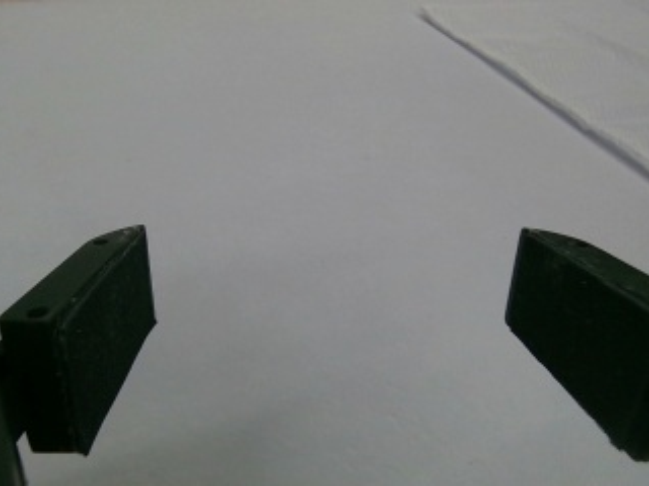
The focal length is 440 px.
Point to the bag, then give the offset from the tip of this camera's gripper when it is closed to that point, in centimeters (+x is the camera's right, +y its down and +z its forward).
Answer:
(627, 82), offset (23.6, -12.8, 25.2)

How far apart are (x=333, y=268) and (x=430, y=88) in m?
0.19

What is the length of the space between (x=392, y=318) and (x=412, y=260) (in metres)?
0.04

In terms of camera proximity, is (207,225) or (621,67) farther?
(621,67)

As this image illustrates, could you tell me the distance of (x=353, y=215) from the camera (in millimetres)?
216

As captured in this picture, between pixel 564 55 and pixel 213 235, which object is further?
pixel 564 55

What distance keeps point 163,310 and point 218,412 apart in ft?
0.15

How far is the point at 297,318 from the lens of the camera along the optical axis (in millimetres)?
172

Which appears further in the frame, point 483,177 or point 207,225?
point 483,177

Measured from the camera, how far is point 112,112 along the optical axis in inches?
9.83

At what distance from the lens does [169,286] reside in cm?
17.4

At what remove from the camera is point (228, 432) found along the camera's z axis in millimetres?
139

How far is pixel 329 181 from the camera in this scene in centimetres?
23.2

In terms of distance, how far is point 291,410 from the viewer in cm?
14.8

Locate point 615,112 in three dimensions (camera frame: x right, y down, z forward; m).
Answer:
(0.203, -0.092, 0.325)

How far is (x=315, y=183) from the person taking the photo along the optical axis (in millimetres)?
229

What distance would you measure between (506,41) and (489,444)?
358 millimetres

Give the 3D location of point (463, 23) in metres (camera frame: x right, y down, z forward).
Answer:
(0.125, -0.200, 0.410)
